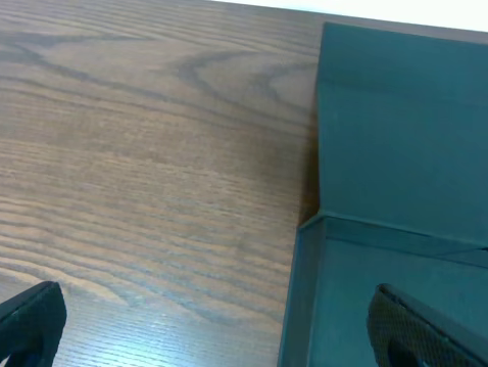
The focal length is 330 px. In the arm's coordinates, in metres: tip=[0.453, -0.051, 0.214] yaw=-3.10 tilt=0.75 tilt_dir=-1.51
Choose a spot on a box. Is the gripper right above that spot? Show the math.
Box: pixel (423, 225)
Going straight down, the gripper lands at: (215, 288)
Error right in the picture ≈ 0.152 m
Error up in the picture ≈ 0.045 m
Picture right, in the arm's axes = (cos(yaw), sin(yaw)) = (cos(-3.10), sin(-3.10)) = (-0.999, -0.042)
Picture up, in the arm's axes = (-sin(yaw), cos(yaw)) = (0.042, -0.999)
Move = error right × picture right + error up × picture up = 0.152 × (-0.999, -0.042) + 0.045 × (0.042, -0.999) = (-0.150, -0.051) m
Target = tip + move = (0.453, -0.051) + (-0.150, -0.051) = (0.303, -0.102) m
Distance to move = √((-0.150)² + (-0.051)²) = 0.158 m
Lined up (within 0.02 m)? 0.158 ≥ 0.02, so no
